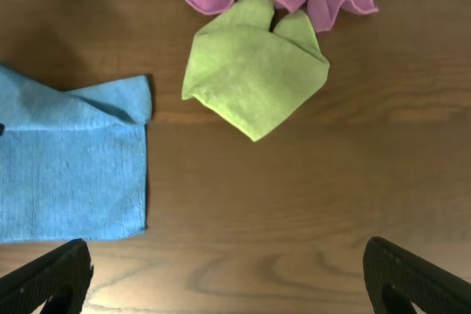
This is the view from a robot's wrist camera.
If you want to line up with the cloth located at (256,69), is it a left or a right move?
right

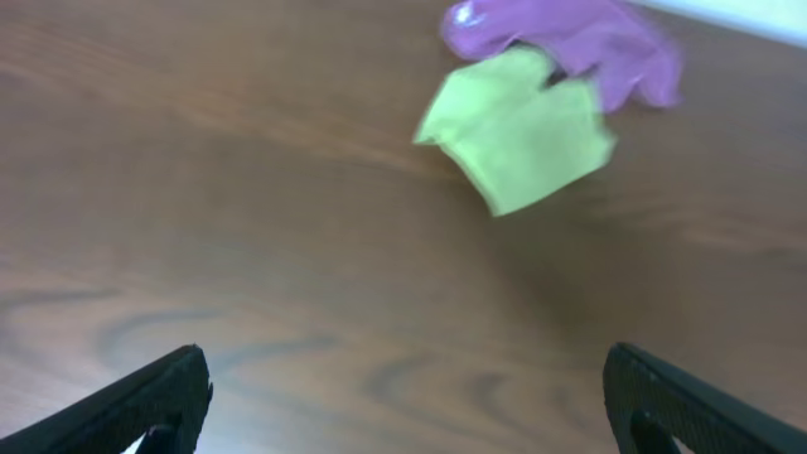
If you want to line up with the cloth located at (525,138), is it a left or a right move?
right

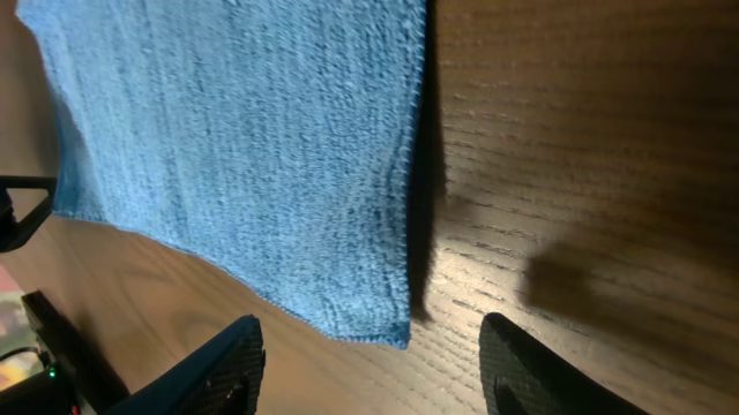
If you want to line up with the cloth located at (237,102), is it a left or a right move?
left

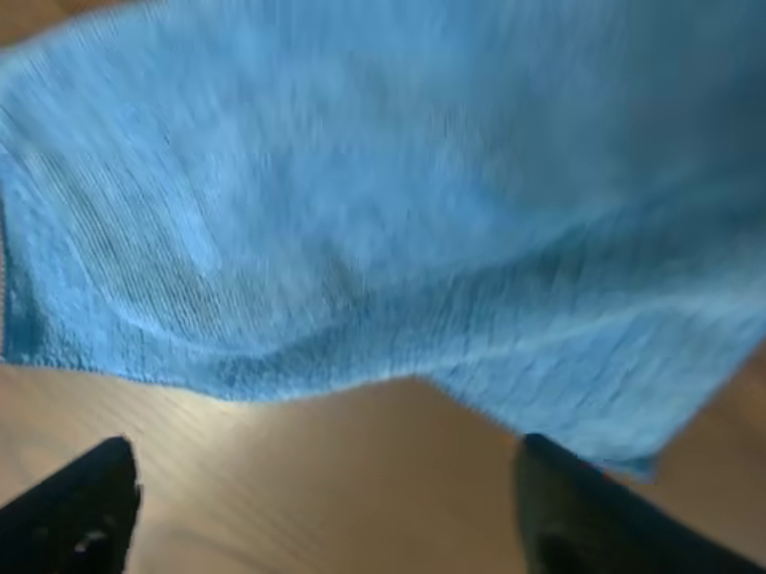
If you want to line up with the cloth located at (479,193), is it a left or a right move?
right

